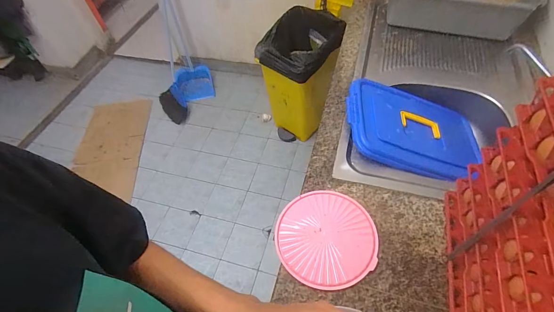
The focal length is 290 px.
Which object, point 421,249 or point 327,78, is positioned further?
point 327,78

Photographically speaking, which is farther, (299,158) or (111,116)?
(111,116)

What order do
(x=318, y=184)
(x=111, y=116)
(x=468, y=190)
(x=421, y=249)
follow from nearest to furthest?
(x=468, y=190), (x=421, y=249), (x=318, y=184), (x=111, y=116)

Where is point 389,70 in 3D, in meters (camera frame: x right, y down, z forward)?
(0.371, -0.280, 0.969)

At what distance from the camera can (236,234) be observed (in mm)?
1536

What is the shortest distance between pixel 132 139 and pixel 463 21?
1.857 metres

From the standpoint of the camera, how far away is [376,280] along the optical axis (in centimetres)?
57.6

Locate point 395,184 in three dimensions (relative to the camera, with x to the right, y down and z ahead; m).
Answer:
(0.282, 0.068, 0.704)

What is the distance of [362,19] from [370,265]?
91.7cm

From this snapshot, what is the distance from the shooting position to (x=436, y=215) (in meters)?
0.647

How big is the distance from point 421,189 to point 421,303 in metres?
0.253

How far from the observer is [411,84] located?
926mm

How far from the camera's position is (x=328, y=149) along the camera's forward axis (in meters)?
0.771

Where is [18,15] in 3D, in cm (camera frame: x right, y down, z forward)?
(-161.5, -87.9, 184.0)

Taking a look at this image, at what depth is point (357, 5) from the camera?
1.196 m

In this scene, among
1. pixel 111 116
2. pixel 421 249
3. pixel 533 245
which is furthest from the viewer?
pixel 111 116

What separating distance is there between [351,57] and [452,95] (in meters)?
0.334

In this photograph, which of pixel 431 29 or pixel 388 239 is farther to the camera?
pixel 431 29

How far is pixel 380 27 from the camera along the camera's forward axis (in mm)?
1111

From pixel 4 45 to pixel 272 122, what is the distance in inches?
78.22

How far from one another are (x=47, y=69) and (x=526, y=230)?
9.452 feet

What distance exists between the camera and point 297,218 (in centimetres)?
65.0

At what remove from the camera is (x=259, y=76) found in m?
2.238
